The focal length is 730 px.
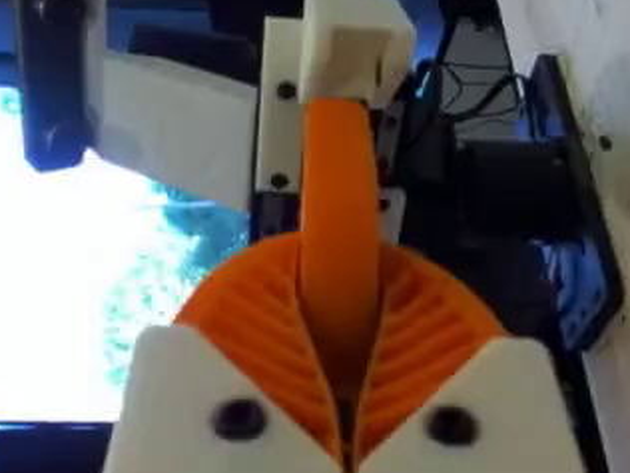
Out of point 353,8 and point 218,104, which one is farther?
point 218,104

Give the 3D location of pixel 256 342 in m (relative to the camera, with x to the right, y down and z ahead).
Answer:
(-0.011, 0.020, 0.138)

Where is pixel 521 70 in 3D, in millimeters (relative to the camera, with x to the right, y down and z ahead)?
(166, -133, 580)

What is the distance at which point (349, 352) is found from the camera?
0.497ft

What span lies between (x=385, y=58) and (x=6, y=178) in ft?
10.837

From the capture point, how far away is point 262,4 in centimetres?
201.7

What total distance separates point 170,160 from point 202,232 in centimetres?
292.3

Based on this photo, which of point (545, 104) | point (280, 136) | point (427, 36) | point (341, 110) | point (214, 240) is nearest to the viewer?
point (341, 110)

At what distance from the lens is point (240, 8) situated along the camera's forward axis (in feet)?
6.661

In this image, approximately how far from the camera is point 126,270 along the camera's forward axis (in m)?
3.069

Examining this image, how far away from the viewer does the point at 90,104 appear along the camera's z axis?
35.1 cm

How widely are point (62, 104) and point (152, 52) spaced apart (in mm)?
51

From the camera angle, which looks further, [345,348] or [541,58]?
[541,58]

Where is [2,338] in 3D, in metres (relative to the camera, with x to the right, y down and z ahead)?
(-1.182, 0.386, 2.804)

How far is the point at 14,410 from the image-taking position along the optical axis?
2.646 meters

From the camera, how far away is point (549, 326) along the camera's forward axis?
1.567 ft

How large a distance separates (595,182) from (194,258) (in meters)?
2.810

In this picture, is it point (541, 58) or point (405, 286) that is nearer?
point (405, 286)

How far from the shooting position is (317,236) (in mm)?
154

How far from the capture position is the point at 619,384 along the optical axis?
0.390 m

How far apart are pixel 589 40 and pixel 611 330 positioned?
0.585ft

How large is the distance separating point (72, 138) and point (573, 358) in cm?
31.8

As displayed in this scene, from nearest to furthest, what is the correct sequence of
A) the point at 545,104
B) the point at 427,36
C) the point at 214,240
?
the point at 545,104, the point at 427,36, the point at 214,240
